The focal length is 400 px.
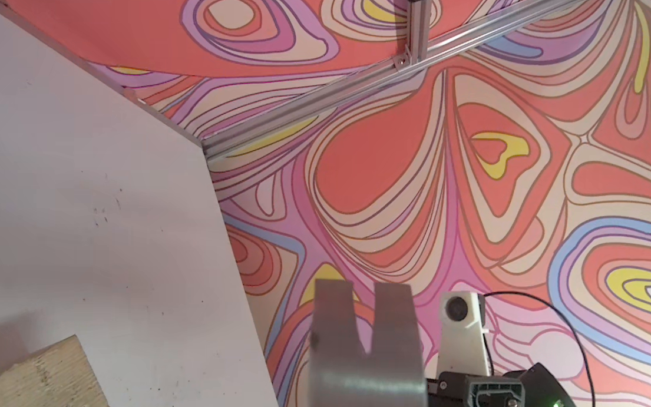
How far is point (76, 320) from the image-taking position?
1.148 ft

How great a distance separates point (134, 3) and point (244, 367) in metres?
0.474

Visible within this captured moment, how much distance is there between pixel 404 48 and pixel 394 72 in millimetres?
44

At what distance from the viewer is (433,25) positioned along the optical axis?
742mm

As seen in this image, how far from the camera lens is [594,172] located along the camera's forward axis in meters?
0.693

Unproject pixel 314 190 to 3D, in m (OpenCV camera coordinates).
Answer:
(-0.019, -0.022, 0.799)

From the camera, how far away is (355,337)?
7.0 cm

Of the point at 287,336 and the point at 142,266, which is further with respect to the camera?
the point at 287,336

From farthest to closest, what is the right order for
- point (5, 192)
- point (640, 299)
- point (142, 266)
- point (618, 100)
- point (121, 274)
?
point (618, 100) → point (640, 299) → point (142, 266) → point (121, 274) → point (5, 192)

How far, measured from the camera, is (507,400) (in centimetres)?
28.9

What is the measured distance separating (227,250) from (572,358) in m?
0.630

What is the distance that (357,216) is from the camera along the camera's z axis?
0.771 m

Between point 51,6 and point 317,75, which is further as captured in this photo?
point 317,75

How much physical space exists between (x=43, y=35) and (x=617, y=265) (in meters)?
0.892

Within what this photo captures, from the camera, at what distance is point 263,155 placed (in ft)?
2.739

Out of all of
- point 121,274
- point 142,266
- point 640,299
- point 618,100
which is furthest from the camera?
point 618,100

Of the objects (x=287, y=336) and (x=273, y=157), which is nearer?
(x=287, y=336)

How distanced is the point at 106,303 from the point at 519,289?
63.4 centimetres

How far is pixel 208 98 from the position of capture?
713 millimetres

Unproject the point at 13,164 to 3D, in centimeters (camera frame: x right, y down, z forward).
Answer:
(-25.8, -2.9, 35.8)

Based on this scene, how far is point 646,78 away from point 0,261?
961 mm

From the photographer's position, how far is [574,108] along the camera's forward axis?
72.3 centimetres

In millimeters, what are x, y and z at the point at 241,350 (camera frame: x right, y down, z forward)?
(-127, 213, 607)
